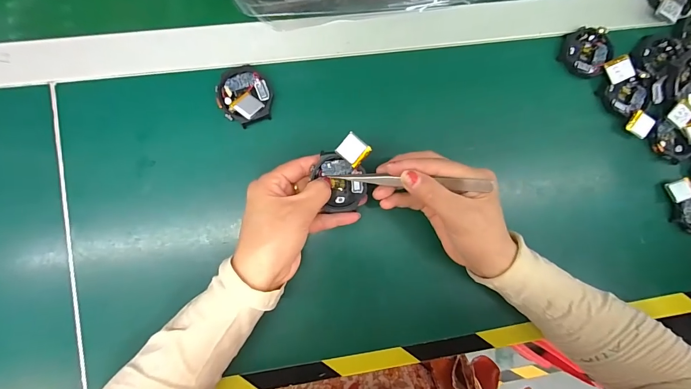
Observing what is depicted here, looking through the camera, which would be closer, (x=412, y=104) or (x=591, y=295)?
(x=591, y=295)

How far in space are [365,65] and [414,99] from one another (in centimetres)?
6.0

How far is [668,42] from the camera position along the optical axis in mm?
352

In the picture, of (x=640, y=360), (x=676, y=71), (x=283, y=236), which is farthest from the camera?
(x=676, y=71)

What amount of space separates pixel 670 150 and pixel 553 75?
0.14 metres

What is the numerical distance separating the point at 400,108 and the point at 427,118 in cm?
3.0

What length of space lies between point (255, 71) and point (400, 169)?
16.7 centimetres

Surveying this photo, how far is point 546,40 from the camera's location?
1.157 ft

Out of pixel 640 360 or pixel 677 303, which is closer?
pixel 640 360

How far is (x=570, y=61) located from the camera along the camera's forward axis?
1.141 feet

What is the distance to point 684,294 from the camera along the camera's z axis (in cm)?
35.3

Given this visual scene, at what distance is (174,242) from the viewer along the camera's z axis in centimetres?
31.1

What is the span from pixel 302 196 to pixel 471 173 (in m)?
0.13

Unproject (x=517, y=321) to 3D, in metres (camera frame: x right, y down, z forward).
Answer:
(0.163, 0.119, 0.321)

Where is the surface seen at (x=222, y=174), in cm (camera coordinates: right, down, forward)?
(-11.6, -1.9, 32.0)

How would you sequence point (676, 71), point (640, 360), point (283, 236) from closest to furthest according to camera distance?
point (283, 236) → point (640, 360) → point (676, 71)

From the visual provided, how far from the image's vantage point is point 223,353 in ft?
0.86

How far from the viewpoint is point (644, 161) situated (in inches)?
13.94

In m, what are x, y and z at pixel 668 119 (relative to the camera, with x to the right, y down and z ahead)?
(0.328, -0.076, 0.346)

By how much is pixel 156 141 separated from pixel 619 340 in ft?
1.44

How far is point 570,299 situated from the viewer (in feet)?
0.93

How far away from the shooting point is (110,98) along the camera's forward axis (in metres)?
0.31

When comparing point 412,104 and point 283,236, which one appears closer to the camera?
point 283,236
